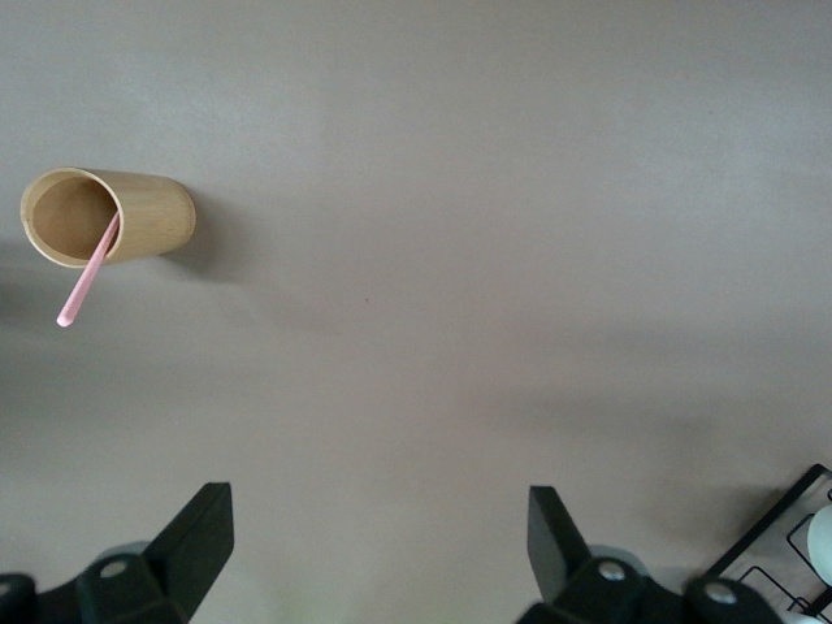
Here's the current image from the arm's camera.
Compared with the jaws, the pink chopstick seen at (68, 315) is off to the left.
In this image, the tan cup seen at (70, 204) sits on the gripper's left.
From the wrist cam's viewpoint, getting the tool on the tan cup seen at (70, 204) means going up.
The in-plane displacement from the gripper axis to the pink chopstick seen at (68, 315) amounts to 22.4 cm to the left and 3.9 cm up.
